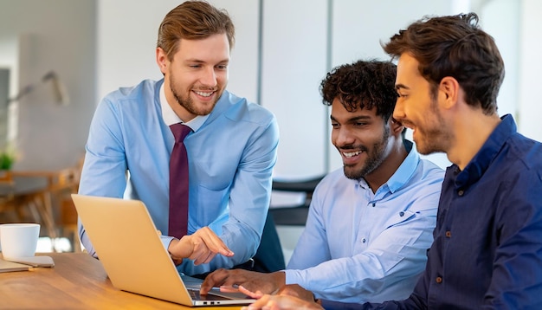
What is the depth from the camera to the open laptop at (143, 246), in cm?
254.4
